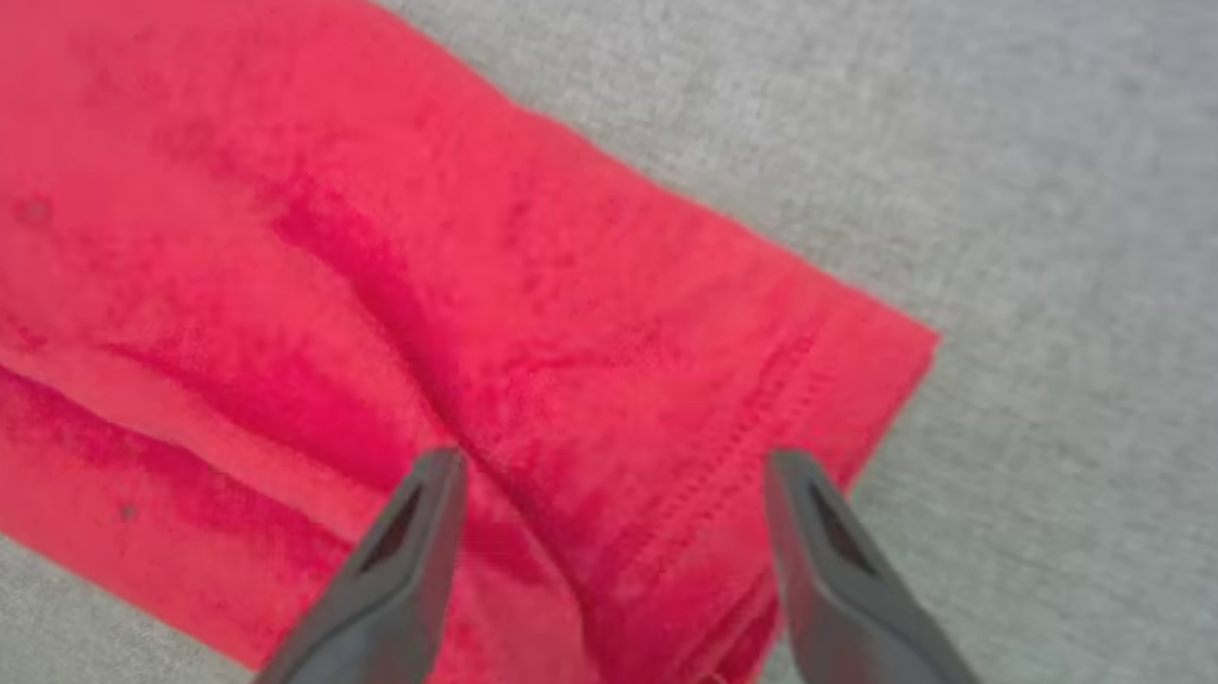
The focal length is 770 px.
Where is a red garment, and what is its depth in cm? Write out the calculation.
Pixel: (69, 194)
Edges: (40, 550), (363, 1)
Size in pixels = √((363 - 40)² + (550 - 1)²) = 637 px
Physical size ≈ 12.9 cm
Depth = focal length · physical size / size in pixels = 770 · 12.9 / 637 = 15.6 cm
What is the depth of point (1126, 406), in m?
0.138
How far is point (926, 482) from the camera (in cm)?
14.1
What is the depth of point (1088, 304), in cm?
14.0
